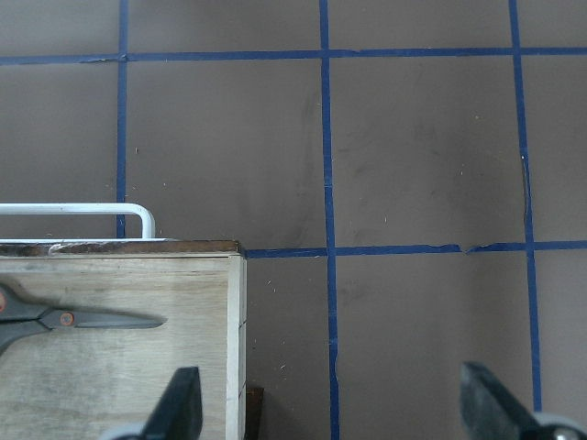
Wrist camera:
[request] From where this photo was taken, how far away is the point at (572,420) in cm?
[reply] 49.8
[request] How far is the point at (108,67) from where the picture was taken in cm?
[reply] 50.6
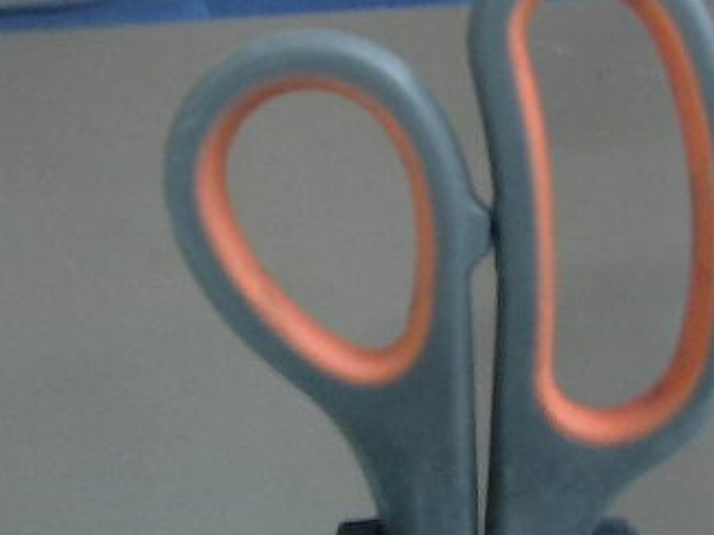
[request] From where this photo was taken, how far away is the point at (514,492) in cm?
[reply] 14.4
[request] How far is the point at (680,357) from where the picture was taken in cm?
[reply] 20.4
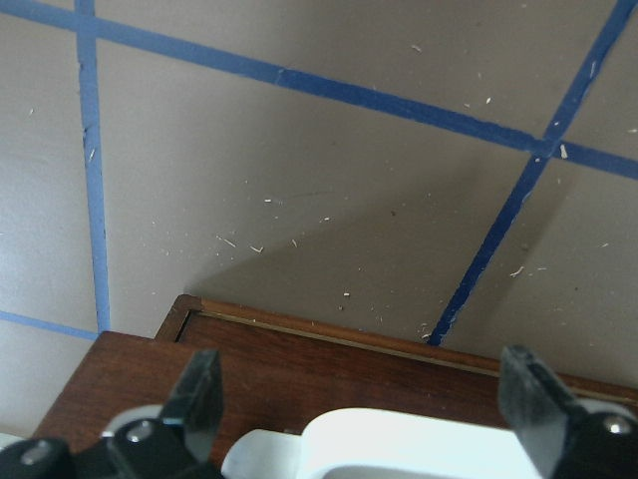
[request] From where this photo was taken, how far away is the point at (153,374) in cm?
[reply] 25.9
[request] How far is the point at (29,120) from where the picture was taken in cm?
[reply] 26.2
